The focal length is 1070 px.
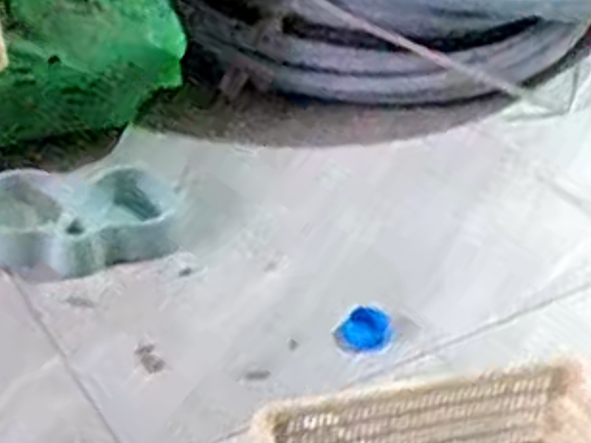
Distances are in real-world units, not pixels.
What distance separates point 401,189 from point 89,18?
537 millimetres

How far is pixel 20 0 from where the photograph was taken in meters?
1.49

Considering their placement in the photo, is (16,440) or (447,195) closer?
(16,440)

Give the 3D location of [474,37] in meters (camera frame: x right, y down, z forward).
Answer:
(0.290, -0.299, 1.805)

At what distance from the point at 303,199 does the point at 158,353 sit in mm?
391

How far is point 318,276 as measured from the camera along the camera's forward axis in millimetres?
1452

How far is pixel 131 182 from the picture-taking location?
151.2 centimetres

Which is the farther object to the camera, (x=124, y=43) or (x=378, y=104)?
(x=378, y=104)

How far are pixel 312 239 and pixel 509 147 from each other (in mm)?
439

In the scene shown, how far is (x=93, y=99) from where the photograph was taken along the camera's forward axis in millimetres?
1556

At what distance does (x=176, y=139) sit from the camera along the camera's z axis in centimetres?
163.6

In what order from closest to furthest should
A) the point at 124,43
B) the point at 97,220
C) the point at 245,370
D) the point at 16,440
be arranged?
1. the point at 16,440
2. the point at 245,370
3. the point at 97,220
4. the point at 124,43

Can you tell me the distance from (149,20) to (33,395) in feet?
2.25

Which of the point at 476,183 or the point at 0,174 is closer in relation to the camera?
the point at 0,174

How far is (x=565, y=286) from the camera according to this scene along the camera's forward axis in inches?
59.36

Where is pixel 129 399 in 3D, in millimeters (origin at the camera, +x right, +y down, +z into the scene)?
(-195, 210, 1243)

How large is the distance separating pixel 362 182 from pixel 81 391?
0.62 metres

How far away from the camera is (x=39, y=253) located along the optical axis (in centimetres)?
140.1

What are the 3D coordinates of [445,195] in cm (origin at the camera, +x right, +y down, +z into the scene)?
(22.6, -3.9, 166.3)

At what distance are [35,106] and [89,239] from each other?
0.22m

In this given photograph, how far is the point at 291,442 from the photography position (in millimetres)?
1129

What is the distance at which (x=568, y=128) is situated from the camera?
6.009 feet

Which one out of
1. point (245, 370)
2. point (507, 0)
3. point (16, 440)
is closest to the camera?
point (16, 440)
